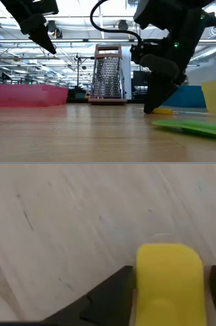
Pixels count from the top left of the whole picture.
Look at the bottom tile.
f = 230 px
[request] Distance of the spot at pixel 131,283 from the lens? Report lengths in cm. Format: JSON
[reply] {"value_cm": 9.5}
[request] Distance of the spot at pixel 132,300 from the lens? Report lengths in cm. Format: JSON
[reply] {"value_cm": 10.1}
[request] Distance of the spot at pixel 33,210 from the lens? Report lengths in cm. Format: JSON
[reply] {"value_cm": 10.9}
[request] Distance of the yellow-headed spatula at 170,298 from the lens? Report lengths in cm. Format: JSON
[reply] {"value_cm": 9.5}
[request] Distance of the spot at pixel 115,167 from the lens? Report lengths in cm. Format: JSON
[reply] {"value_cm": 10.2}
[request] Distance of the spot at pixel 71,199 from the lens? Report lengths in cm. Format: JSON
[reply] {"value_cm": 10.6}
